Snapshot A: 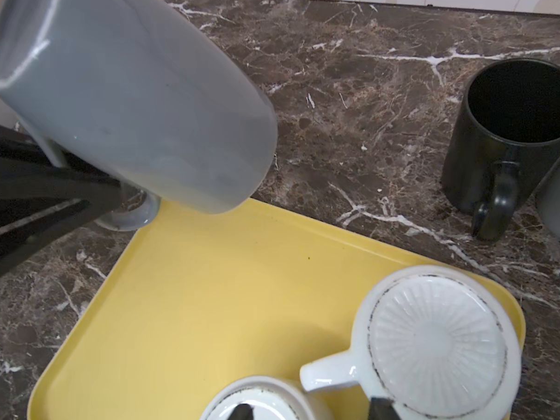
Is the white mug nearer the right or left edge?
right
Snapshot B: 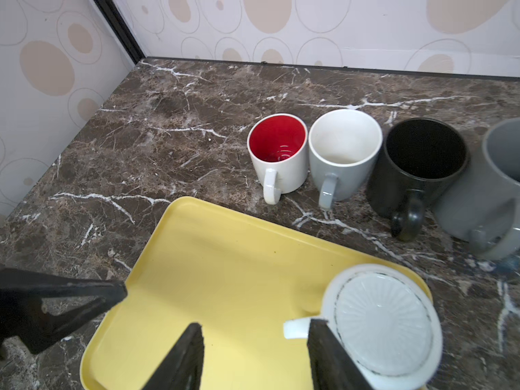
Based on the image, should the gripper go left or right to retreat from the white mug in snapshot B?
left
